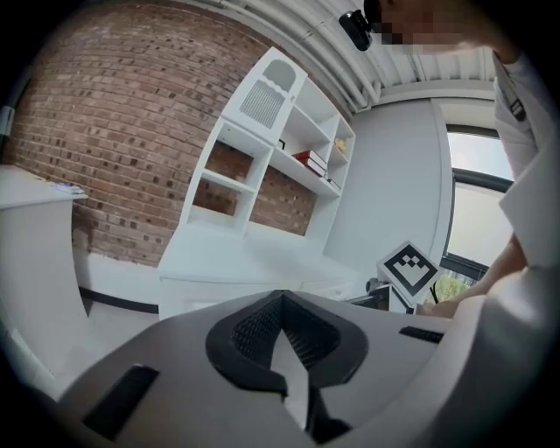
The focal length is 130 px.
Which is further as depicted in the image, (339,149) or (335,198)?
(335,198)

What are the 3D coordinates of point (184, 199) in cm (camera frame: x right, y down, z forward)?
(-58.6, -16.0, 69.9)

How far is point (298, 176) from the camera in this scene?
93.3 centimetres

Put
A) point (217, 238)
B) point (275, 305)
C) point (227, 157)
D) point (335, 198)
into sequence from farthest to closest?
point (335, 198) → point (227, 157) → point (217, 238) → point (275, 305)

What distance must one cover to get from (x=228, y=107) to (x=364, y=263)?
140.4 cm

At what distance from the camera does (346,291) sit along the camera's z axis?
69.1 cm

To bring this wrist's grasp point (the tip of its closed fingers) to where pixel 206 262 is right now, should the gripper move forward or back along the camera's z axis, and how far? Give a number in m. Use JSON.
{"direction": "forward", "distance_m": 0.186}

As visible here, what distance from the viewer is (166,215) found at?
0.658m

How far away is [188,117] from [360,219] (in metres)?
1.551

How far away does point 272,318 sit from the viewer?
8.9 cm

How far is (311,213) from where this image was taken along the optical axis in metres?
1.325

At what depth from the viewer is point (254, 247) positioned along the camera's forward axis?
0.582 meters

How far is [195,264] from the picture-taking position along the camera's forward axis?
0.270m

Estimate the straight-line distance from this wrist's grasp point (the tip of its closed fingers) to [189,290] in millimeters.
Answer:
234

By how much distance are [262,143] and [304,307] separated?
0.694 m

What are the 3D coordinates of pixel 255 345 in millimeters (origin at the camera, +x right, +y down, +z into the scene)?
(-16, 79, 68)

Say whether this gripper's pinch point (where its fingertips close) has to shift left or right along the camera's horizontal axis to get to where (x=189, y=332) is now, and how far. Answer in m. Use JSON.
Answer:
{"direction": "left", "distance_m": 0.052}

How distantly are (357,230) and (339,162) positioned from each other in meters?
0.649

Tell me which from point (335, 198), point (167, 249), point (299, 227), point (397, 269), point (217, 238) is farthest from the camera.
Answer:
point (299, 227)

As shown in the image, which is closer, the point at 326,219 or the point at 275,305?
the point at 275,305

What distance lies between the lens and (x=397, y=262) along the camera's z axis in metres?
0.125

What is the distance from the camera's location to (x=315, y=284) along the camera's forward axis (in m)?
0.459

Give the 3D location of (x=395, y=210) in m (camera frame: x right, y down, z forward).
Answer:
(0.979, -0.126, 0.917)

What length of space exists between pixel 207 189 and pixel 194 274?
2.228 ft

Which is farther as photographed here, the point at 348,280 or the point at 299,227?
the point at 299,227

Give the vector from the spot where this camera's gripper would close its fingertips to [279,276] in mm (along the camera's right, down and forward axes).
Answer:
(-10, 100, 272)

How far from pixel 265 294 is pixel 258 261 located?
0.354 m
